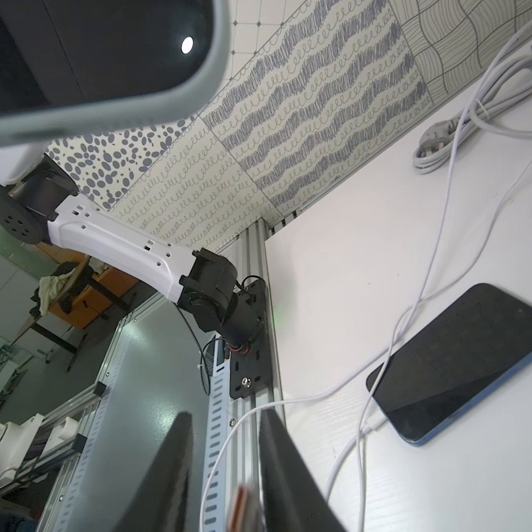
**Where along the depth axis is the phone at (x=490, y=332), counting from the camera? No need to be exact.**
261 mm

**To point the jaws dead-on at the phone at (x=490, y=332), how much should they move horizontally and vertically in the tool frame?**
229 mm to the right, then 84 mm down

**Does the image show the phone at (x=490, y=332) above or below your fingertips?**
above

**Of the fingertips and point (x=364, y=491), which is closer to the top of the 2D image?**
the fingertips

